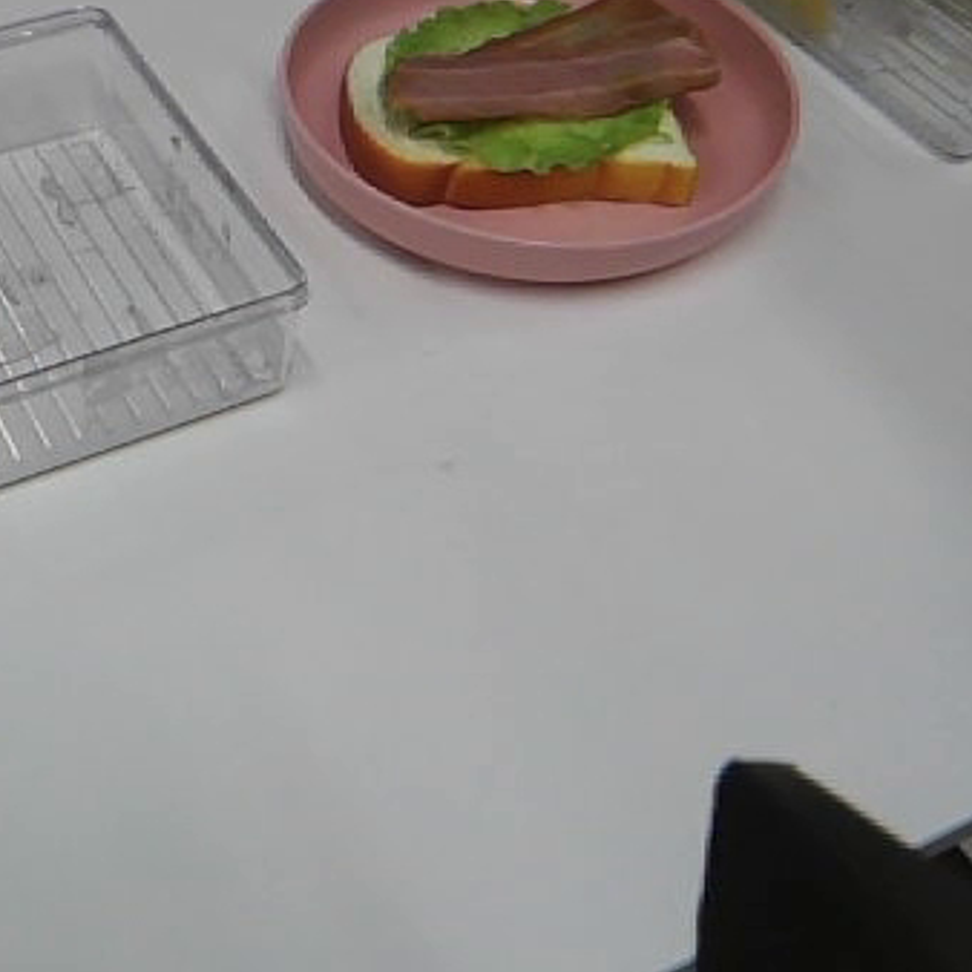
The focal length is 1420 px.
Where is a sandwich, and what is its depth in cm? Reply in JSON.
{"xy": [504, 99], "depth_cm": 55.7}
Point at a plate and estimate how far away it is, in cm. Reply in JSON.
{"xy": [740, 125], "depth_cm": 58.6}
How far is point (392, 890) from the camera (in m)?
0.38
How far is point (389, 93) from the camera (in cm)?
57.2
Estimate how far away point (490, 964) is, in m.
0.37
